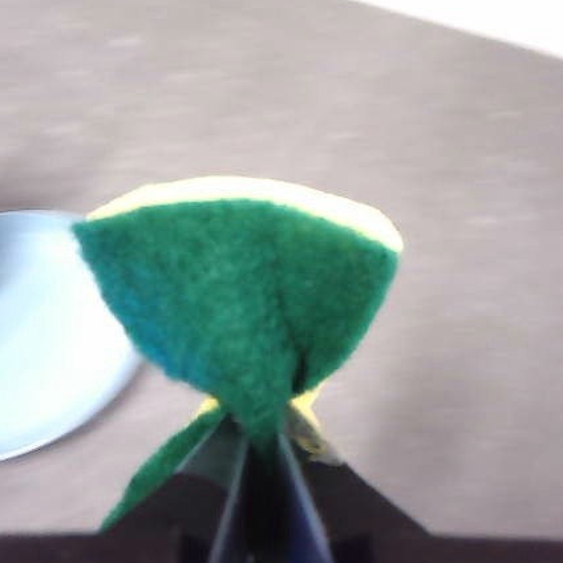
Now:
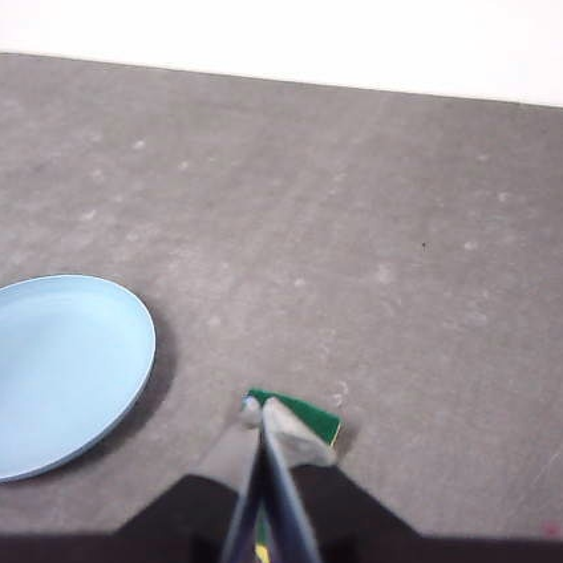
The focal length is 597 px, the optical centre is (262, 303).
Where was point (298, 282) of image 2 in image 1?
hidden
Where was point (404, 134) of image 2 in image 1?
[423, 73]
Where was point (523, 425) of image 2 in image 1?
[521, 433]
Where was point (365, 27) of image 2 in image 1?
out of view
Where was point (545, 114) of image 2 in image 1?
out of view
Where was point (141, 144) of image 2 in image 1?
[128, 41]
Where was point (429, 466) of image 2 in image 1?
[426, 470]
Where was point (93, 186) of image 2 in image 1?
[70, 92]
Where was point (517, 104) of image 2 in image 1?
[544, 52]
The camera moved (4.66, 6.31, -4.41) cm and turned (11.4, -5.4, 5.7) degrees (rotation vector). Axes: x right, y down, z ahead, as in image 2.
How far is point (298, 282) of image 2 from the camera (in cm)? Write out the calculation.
Same point in image 1: hidden, so can't triangulate
Depth by eye ≈ 53.7 cm
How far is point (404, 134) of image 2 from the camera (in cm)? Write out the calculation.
Same point in image 1: (423, 73)
Lens distortion: small
With the camera's turn undone = (423, 73) rotated by (-11.4, 5.4, -5.7) degrees = (457, 180)
Parallax in x = 457 - 404 = 53 px
Pixels from centre = 457 - 262 = 195 px
Depth = (focal length * move right - pixels from centre * move ahead) / parallax = (597 * 4.66 - 195 * (-4.41)) / 53 = (2782.02 - (-859.95)) / 53 = 3641.97 / 53 = 68.7 cm
